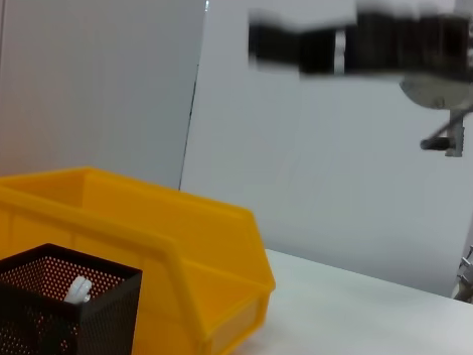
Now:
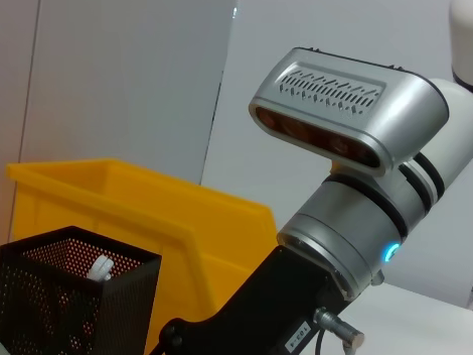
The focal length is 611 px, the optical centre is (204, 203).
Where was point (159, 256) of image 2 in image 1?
[140, 271]
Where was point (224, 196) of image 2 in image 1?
[205, 200]
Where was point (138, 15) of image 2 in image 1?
[107, 18]
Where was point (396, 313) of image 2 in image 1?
[383, 307]
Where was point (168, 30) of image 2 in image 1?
[139, 32]
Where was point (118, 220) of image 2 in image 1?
[96, 233]
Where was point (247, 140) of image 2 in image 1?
[225, 139]
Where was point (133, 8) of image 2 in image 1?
[102, 11]
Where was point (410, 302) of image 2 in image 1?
[396, 295]
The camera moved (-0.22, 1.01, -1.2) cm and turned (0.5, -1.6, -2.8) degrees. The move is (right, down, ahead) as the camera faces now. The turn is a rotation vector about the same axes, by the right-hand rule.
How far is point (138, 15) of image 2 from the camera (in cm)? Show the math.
In image 1: (107, 18)
Lens distortion: small
Without the rotation = (107, 18) rotated by (-0.5, 1.6, 2.8) degrees = (134, 20)
Parallax in y = 20 − 15 = 5 px, too small to triangulate
Depth by eye ≈ 65.1 cm
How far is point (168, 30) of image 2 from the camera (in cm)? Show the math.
In image 1: (139, 32)
Lens distortion: small
Without the rotation = (139, 32) rotated by (-0.5, 1.6, 2.8) degrees = (165, 36)
Parallax in y = 36 − 30 = 6 px, too small to triangulate
Depth by eye ≈ 71.5 cm
